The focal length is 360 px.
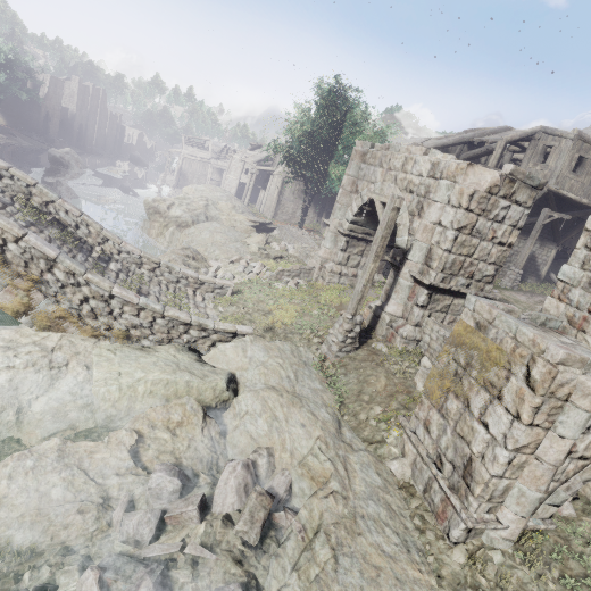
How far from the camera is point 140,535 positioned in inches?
222

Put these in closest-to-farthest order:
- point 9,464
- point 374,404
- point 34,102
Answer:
1. point 9,464
2. point 374,404
3. point 34,102

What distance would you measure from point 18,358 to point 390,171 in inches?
488

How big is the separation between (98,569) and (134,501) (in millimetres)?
1247

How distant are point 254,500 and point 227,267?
12795mm

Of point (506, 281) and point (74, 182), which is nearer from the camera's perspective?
point (506, 281)

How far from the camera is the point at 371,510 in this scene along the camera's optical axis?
645 centimetres

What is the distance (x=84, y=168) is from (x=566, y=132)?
1968 inches

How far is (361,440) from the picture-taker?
8.29 m

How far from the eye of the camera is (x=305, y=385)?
373 inches

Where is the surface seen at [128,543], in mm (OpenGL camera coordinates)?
(-2538, -3786, -5768)

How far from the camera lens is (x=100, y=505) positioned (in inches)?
240

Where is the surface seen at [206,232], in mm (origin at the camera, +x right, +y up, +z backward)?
(-5591, 4020, -22927)

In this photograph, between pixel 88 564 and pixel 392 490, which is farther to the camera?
pixel 392 490

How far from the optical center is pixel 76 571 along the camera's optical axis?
5.40m

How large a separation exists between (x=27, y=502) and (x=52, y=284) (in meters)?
4.96

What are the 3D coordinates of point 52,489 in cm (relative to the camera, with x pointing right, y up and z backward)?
(-395, -315, -615)

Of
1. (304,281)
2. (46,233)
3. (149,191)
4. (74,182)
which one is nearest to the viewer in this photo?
(46,233)

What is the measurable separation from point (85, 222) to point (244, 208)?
22.2m

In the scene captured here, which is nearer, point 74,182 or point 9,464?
point 9,464

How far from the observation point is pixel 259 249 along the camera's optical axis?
20.9 meters

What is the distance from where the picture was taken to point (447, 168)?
10.7 metres

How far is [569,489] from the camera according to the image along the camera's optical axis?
19.7 feet
